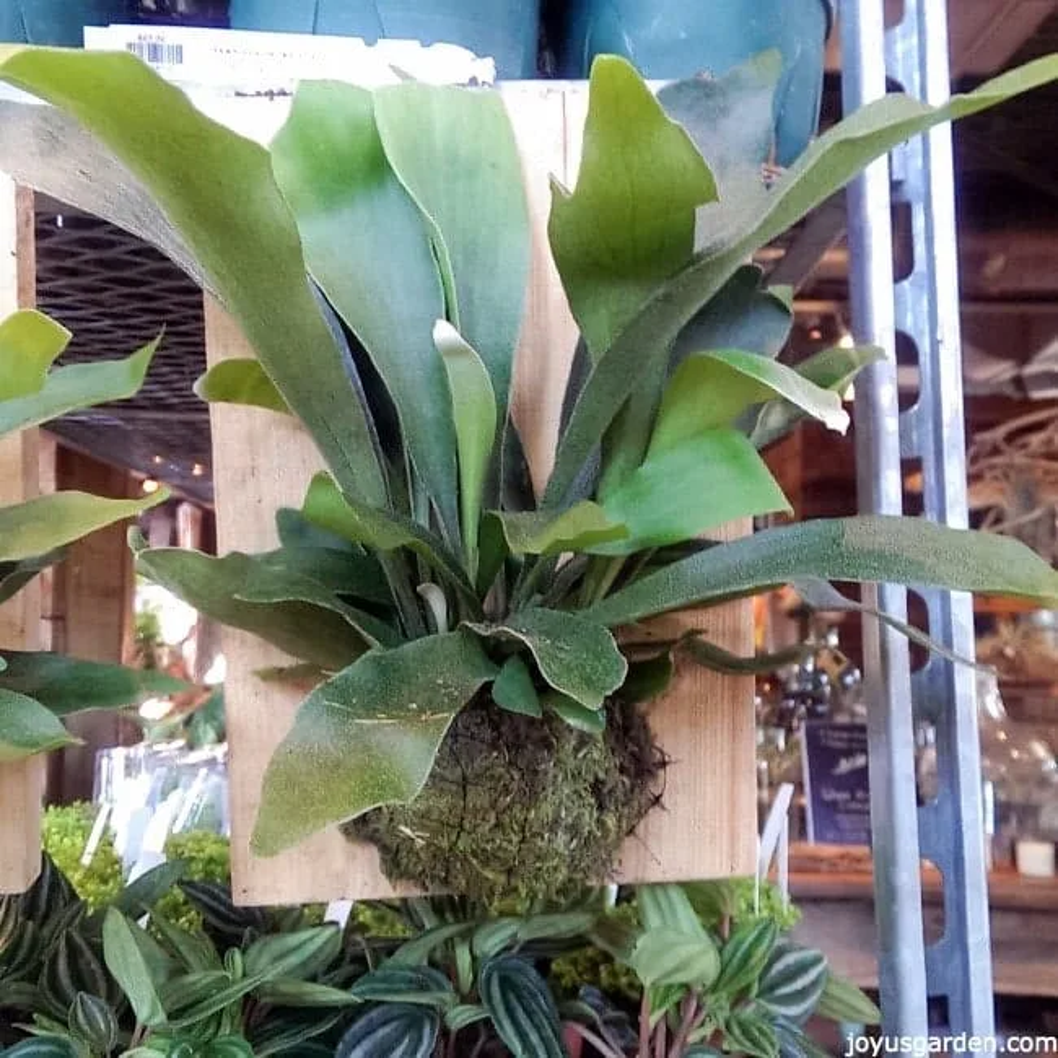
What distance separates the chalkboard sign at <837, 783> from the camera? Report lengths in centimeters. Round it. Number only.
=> 184
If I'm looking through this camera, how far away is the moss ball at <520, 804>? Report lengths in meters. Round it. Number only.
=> 0.76
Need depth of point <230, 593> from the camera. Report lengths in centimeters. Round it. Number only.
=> 76
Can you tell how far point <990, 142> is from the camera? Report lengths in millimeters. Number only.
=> 1925
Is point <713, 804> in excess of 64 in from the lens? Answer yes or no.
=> No
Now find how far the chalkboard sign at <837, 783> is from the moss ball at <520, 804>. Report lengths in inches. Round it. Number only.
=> 46
